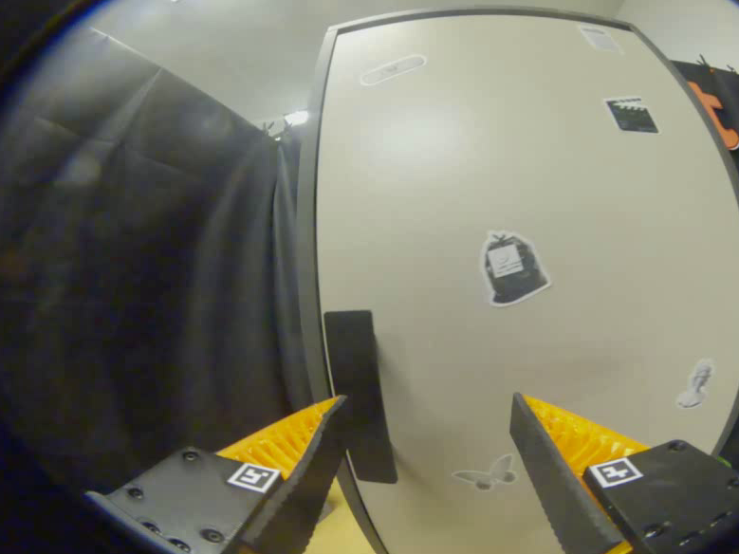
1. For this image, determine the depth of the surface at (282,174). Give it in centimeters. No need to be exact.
Approx. 108 centimeters.
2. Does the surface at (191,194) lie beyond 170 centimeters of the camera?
No.
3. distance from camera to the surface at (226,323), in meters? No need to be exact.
Approx. 0.78 meters.
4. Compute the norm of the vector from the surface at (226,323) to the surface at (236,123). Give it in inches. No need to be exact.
Approx. 28 inches.
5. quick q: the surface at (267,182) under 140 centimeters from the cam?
Yes.
